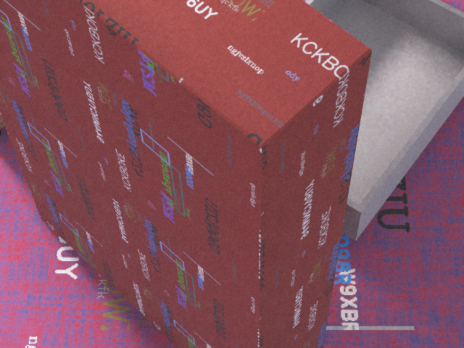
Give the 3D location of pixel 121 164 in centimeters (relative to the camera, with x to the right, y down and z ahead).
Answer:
(-4.9, -0.4, 44.8)

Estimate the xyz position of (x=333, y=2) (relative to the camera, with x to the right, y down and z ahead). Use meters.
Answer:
(0.073, -0.123, 0.730)

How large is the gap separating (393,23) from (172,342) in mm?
282

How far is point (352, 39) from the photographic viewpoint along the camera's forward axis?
0.346 metres

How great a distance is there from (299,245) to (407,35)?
1.102 ft

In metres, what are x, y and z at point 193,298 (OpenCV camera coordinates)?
(-0.019, 0.062, 0.507)

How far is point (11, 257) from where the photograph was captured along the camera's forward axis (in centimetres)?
64.0

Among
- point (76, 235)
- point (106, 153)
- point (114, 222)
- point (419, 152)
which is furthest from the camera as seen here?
point (419, 152)

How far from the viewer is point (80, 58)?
0.396m

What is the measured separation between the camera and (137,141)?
41.1 cm

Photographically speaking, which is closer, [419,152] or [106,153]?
[106,153]

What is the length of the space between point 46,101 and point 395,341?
26.6cm

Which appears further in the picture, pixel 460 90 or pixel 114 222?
pixel 460 90

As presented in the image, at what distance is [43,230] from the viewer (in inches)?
25.58

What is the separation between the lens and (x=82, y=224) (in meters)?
0.579

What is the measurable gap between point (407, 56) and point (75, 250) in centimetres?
26.6

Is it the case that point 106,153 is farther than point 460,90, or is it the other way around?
point 460,90

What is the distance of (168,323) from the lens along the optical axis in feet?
1.914

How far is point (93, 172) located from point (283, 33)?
0.560ft

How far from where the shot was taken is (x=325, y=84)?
0.337 meters

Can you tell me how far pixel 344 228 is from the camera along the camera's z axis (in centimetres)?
63.9

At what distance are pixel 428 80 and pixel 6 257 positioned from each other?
1.008 feet

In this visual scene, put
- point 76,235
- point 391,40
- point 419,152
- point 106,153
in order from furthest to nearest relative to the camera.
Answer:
point 391,40 > point 419,152 > point 76,235 > point 106,153
